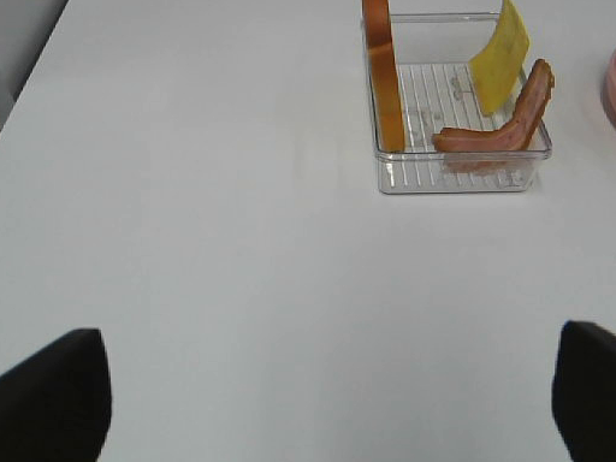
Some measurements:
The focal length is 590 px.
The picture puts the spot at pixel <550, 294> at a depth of 417 mm.
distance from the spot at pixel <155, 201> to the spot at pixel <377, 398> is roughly 233 mm
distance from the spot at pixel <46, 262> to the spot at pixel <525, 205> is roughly 367 mm
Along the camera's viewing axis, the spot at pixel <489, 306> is 412 mm out.
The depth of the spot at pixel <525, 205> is 470 mm.
